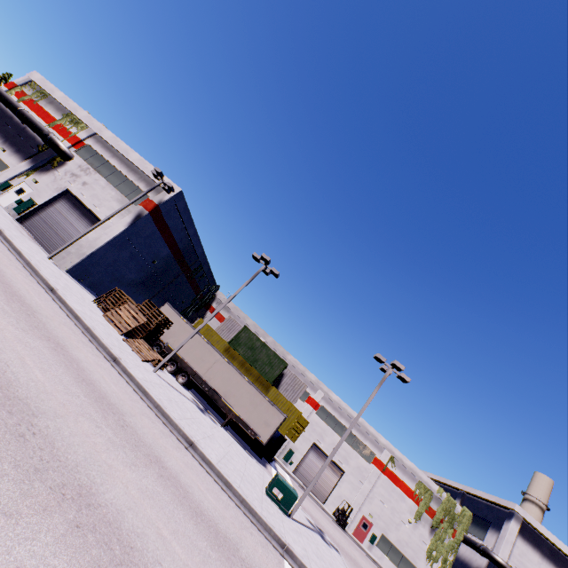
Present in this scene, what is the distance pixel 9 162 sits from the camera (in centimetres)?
2495

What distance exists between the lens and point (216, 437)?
15.9 meters

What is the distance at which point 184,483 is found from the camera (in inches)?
329

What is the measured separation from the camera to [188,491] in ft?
26.8

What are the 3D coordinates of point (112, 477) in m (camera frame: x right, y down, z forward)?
(-3.52, 3.96, 5.83)

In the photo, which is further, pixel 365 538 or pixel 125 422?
pixel 365 538

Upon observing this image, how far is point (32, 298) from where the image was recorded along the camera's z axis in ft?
35.9

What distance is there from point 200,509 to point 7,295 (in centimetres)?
900

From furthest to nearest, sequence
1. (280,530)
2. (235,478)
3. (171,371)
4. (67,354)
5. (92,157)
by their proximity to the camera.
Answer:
1. (92,157)
2. (171,371)
3. (235,478)
4. (280,530)
5. (67,354)

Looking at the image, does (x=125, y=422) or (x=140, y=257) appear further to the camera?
(x=140, y=257)

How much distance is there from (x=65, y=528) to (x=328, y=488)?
39.0 meters

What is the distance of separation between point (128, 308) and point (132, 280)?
9.47 metres

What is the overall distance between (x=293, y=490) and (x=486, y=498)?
136 feet

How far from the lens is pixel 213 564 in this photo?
20.3 ft

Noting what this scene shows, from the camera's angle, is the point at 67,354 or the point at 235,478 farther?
the point at 235,478

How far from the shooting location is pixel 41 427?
532cm

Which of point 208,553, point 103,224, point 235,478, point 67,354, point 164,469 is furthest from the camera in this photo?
point 103,224

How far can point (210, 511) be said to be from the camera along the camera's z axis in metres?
8.24

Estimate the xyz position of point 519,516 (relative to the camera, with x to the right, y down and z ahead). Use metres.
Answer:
(28.88, 28.45, 34.81)

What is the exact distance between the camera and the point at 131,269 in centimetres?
2653

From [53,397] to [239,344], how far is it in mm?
24433

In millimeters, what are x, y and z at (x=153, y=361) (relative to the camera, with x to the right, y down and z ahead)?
(-8140, 4862, 17781)

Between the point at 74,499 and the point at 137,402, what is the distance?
22.3 feet
